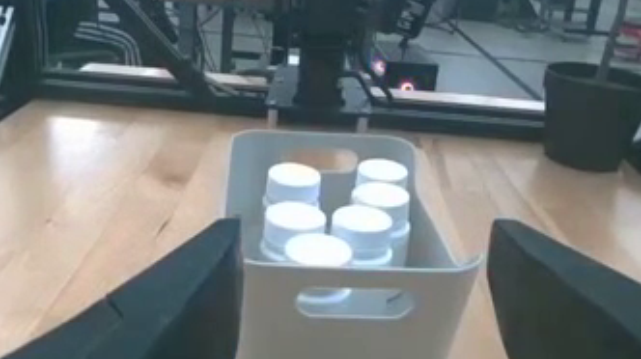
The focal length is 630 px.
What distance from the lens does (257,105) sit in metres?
0.759

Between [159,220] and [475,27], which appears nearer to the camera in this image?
[159,220]

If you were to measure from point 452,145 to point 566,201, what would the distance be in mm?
158

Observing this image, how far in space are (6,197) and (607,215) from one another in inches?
21.03

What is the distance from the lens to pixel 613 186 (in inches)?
25.93

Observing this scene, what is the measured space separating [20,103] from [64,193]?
26.5 centimetres

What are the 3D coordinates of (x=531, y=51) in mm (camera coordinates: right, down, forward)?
(1517, -925, 4499)

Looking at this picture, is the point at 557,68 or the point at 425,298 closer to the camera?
the point at 425,298

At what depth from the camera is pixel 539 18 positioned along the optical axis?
4712 mm

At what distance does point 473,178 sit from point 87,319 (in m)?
0.604

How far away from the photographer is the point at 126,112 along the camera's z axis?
73.6 cm

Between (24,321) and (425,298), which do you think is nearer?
(425,298)

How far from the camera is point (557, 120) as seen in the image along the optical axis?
69.6 centimetres

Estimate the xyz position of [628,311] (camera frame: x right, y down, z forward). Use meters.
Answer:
(0.035, 0.015, 0.073)

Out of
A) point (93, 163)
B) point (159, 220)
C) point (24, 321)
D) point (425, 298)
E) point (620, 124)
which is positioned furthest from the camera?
point (620, 124)

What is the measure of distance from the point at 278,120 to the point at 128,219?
29.0 cm

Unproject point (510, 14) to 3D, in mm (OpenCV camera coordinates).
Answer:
(1450, -1263, 4769)

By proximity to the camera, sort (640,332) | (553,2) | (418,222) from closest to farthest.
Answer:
(640,332), (418,222), (553,2)

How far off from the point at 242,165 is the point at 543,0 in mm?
4750

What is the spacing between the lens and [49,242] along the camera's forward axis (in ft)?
1.495

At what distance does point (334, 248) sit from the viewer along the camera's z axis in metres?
0.340

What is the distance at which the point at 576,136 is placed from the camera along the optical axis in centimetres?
68.1

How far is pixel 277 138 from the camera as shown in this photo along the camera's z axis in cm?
47.2
